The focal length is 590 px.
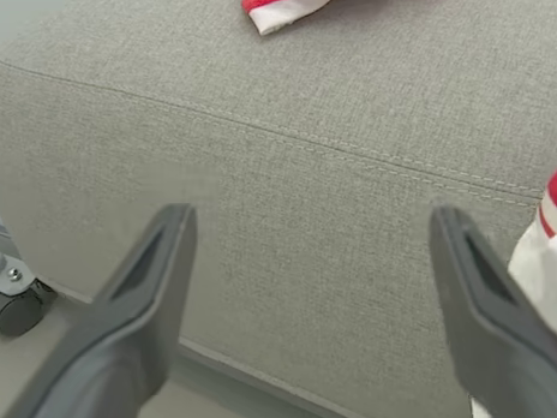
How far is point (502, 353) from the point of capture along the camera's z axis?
7.7cm

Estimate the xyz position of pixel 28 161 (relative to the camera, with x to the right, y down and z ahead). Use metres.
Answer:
(-0.190, -0.036, 0.452)

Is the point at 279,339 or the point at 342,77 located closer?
the point at 342,77

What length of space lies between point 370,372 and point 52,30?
1.132 ft

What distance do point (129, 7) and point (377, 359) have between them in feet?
1.030

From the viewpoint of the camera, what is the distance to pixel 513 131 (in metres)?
0.313

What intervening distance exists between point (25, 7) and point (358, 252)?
2.105 feet

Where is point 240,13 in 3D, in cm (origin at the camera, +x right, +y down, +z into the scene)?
(-2.6, -13.8, 41.4)

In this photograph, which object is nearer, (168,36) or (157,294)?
(157,294)

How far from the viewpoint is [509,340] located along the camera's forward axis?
0.076 meters

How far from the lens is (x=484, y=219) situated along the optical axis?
306 millimetres

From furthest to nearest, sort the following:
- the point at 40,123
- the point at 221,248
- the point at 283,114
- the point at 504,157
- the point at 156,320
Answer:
the point at 40,123, the point at 221,248, the point at 283,114, the point at 504,157, the point at 156,320

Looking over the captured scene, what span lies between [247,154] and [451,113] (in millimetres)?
121

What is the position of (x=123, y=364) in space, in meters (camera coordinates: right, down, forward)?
(-0.020, 0.020, 0.077)

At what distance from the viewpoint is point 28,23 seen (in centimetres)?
48.1

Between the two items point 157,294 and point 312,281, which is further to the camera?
point 312,281

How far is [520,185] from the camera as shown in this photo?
11.86 inches

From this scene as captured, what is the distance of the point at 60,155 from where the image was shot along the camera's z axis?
1.412ft

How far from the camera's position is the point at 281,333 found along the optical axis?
0.409 meters

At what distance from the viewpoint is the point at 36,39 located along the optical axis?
45.2 cm

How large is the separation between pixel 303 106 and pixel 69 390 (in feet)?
0.974

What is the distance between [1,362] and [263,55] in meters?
0.457

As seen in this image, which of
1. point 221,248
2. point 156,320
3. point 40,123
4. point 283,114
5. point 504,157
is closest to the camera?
point 156,320
